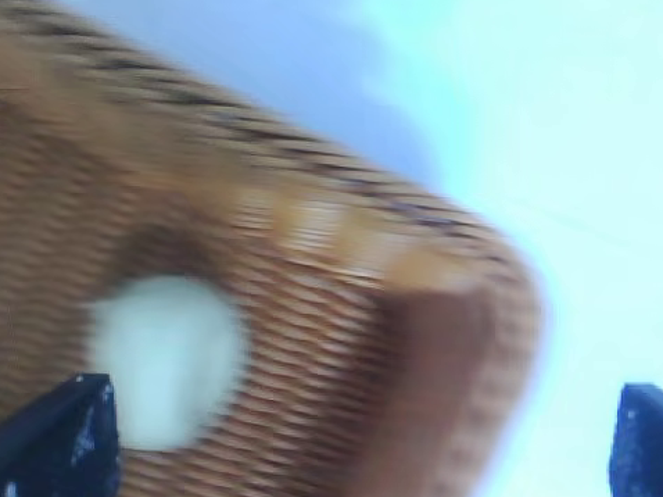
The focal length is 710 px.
Query: Distance of pixel (28, 382) from the lens?
A: 28.1 cm
B: 76.8 cm
C: 46.5 cm
Result: A
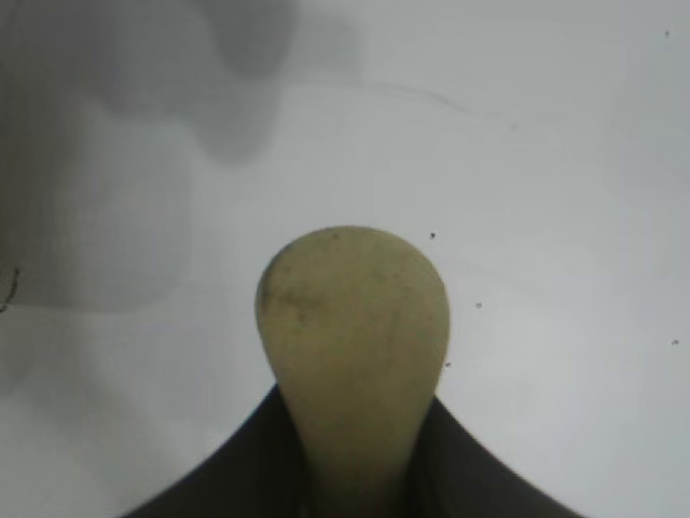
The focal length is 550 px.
Query: Distance of pixel (389, 79) from the lens?
A: 40.3 cm
B: 25.3 cm
Result: B
